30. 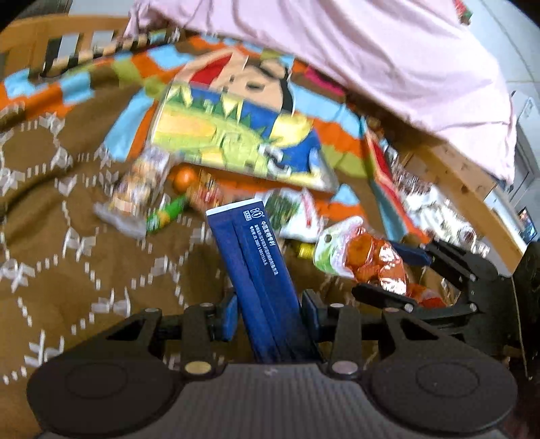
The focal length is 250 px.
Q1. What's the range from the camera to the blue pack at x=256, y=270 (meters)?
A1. 0.152

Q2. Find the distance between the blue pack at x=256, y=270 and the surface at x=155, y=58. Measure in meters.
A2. 0.571

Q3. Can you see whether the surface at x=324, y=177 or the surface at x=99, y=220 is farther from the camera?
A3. surface at x=324, y=177

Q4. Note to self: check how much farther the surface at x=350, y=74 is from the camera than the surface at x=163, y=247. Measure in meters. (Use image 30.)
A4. 0.433

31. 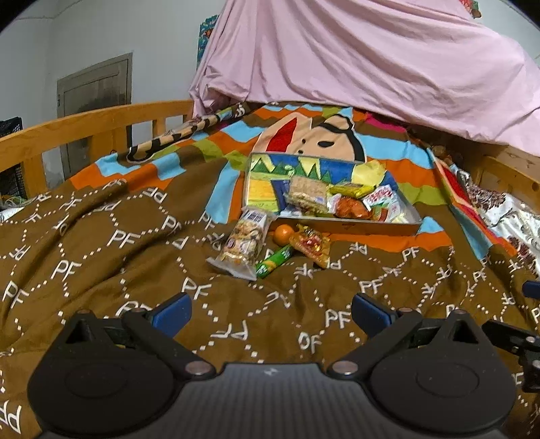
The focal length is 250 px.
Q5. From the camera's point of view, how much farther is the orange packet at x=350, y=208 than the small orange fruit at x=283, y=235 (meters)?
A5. 0.086

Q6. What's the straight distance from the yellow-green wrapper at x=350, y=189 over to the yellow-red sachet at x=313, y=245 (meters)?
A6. 0.192

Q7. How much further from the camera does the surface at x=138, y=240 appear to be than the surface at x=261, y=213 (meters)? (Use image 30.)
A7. 0.032

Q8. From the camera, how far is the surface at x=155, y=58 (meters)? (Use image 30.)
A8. 0.426

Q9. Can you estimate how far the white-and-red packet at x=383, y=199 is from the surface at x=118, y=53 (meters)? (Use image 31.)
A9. 1.715

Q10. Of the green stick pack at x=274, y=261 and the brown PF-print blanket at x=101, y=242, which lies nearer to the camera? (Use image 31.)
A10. brown PF-print blanket

